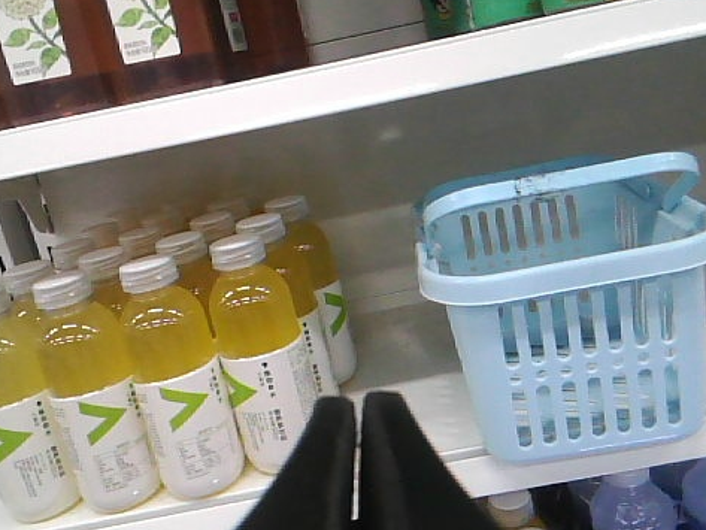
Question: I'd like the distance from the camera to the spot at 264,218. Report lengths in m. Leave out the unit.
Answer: 0.610

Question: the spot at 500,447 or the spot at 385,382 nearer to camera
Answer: spot at 500,447

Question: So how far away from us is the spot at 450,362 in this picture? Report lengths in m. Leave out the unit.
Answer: 0.702

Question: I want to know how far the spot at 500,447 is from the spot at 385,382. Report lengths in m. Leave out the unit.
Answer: 0.193

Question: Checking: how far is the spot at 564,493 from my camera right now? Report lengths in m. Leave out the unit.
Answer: 0.745

